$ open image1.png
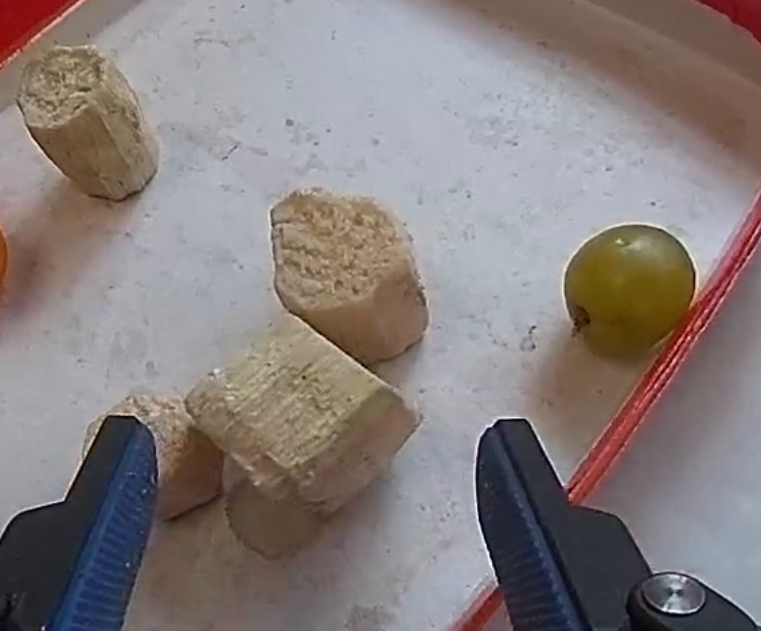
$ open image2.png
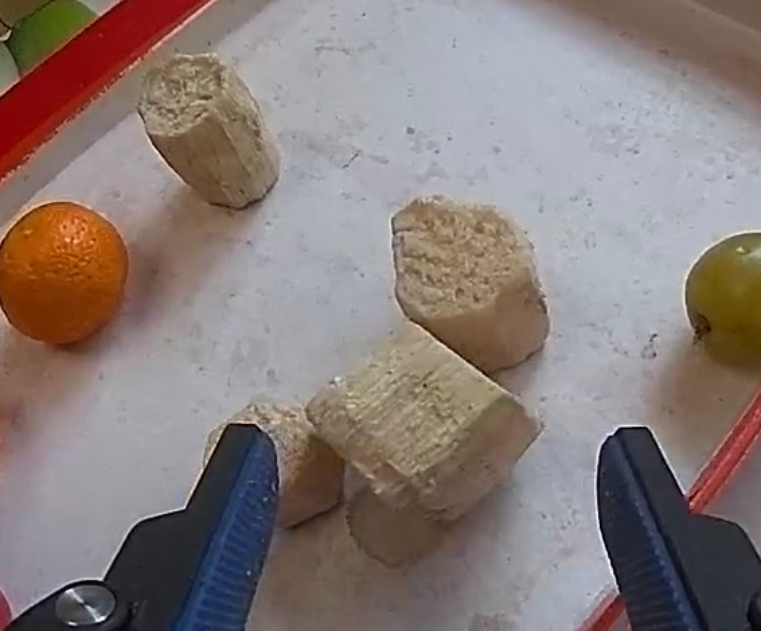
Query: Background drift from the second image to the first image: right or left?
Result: left
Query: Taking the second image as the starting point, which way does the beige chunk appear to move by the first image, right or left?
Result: left
